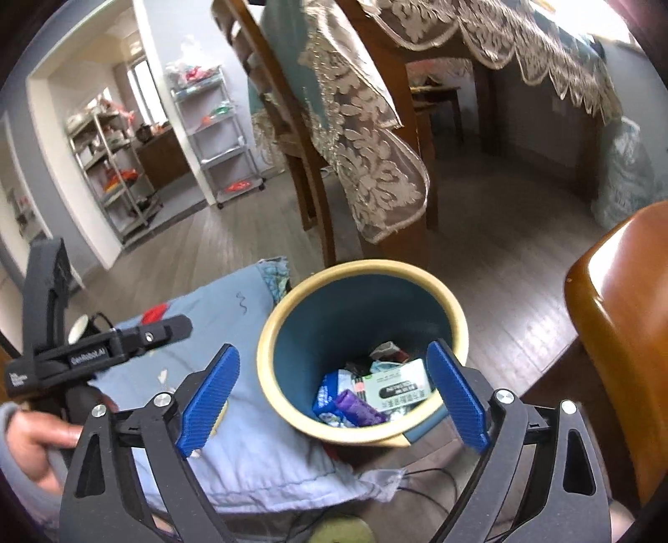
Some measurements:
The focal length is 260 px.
[request] Which object lies further away from the lens, the spot at pixel 375,136 or the spot at pixel 175,216?
[A] the spot at pixel 175,216
[B] the spot at pixel 375,136
[reply] A
[request] I'm trying to figure out if the spot at pixel 174,261 or the spot at pixel 503,209 is closer to the camera. Which?
[A] the spot at pixel 503,209
[B] the spot at pixel 174,261
[reply] A
[request] Measure how far the spot at pixel 433,325 and the spot at pixel 503,209 are from each other.
[A] 786 millimeters
[B] 1139 millimeters
[reply] A
[request] How far does the camera sit from the spot at pixel 161,148?
[A] 1404 millimeters
[B] 2572 millimeters
[C] 766 millimeters
[D] 418 millimeters
[reply] B
[request] Camera-to-spot at pixel 248,359 range?
[A] 341 millimeters
[B] 163 millimeters
[reply] A
[request] Tell me the distance from the viewpoint to the spot at pixel 433,325.
[A] 212 millimeters
[B] 342 millimeters
[reply] B
